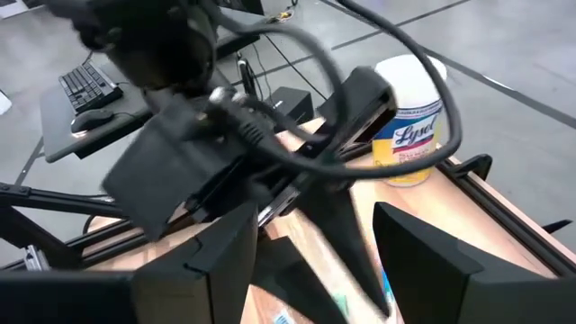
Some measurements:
* **offset from gripper axis to the white cap:** right by 15.9 centimeters, up by 3.3 centimeters
* **the white cap offset from fingertips along pointing direction:** 36.5 centimeters
